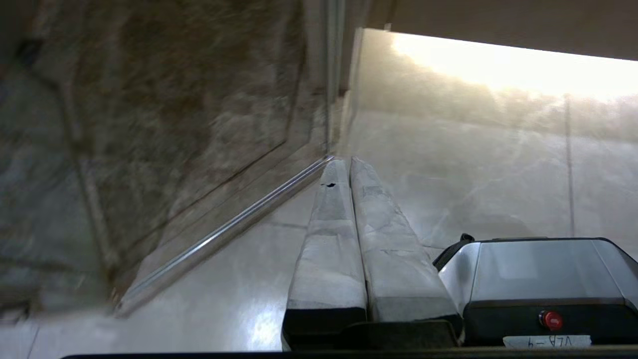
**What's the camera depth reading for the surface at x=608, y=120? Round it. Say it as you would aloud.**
Thirty-one inches.

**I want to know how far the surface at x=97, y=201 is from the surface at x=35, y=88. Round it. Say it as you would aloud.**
Thirteen inches.

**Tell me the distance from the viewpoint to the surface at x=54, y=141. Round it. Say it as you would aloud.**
Twenty-nine inches.

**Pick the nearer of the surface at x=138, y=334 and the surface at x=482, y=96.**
The surface at x=138, y=334.

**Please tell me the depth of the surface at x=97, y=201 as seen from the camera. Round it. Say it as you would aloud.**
Twenty-eight inches.

